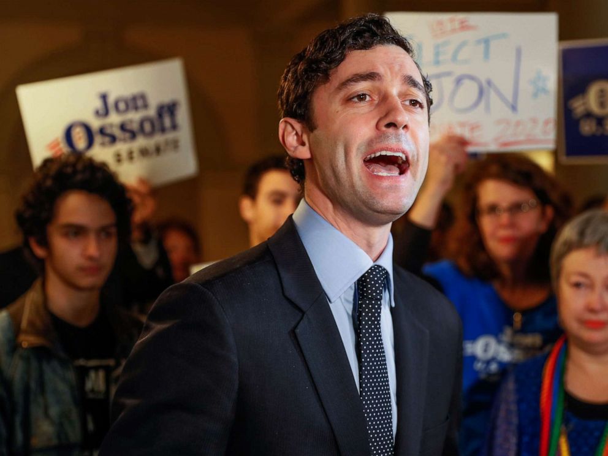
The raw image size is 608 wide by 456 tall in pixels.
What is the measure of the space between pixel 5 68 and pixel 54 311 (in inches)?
210

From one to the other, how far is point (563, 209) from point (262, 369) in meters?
1.79

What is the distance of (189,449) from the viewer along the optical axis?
1247 millimetres

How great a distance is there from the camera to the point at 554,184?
283 centimetres

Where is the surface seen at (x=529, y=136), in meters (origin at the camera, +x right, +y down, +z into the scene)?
(0.74, -0.30, 2.67)

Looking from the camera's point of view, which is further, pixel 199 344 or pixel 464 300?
pixel 464 300

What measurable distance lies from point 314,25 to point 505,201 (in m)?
5.43

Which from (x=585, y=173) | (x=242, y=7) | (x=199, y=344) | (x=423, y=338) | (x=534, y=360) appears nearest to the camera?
(x=199, y=344)

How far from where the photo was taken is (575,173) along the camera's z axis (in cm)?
615

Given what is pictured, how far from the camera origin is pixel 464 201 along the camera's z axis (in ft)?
9.74

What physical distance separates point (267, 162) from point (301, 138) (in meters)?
1.39

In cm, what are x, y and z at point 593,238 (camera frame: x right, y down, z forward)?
(80, 3, 224)

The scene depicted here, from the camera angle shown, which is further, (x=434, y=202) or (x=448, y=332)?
(x=434, y=202)

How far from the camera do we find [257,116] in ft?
26.6

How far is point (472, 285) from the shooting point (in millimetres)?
2688

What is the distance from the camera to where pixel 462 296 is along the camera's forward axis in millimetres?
2648

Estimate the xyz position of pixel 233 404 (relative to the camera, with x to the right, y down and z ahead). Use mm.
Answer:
(-113, 281, 1292)

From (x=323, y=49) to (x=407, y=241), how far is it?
105 centimetres

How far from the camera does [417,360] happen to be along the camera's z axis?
5.07 ft

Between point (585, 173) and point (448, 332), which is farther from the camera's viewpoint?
point (585, 173)

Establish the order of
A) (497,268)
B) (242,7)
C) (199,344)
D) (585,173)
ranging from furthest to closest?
(242,7) > (585,173) > (497,268) > (199,344)

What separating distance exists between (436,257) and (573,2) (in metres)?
1.97

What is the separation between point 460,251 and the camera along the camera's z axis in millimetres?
2818
